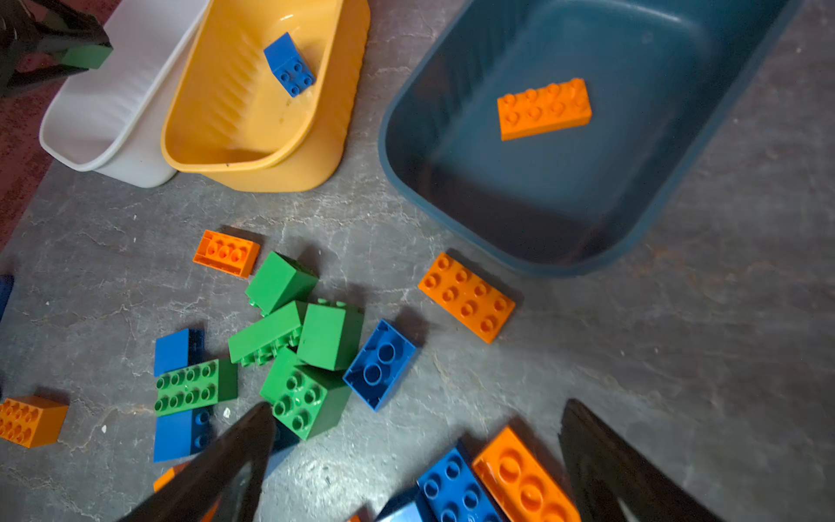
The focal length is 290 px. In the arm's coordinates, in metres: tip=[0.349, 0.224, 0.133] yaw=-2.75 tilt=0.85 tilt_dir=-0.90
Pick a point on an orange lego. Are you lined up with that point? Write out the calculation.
Orange lego: pixel (464, 296)
Spot straight below the gripper: (461, 389)
Error right in the image ≈ 0.008 m
Error up in the image ≈ 0.057 m
Image right, in the arm's axes = (cos(yaw), sin(yaw)) = (cos(-2.75), sin(-2.75)) = (-0.924, -0.382)
Image up, in the arm's axes = (-sin(yaw), cos(yaw)) = (0.382, -0.924)
Move = error right × image right + error up × image up = 0.008 × (-0.924, -0.382) + 0.057 × (0.382, -0.924) = (0.014, -0.056) m
Goal = tip + move = (0.349, 0.224) + (0.014, -0.056) = (0.363, 0.168) m
Length of the move = √(0.014² + (-0.056)²) = 0.058 m
Lined up (within 0.02 m)? 0.058 ≥ 0.02, so no
